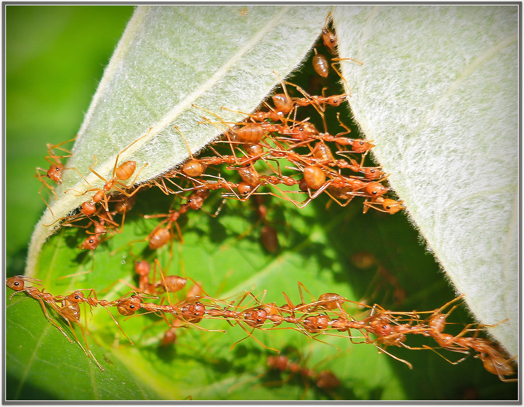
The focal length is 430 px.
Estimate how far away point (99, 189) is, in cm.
4.2
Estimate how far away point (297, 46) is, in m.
0.040
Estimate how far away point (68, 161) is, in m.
0.042
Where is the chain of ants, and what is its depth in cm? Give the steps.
Pixel: (274, 318)
Edges: (6, 282), (512, 358)
Apparent span = sqrt((512 - 6)**2 + (358 - 282)**2) = 512 px
Actual span ~ 5.5 cm
Distance from the camera = focal length * actual span / apparent span = 430 * 5.5 / 512 = 4.6 cm
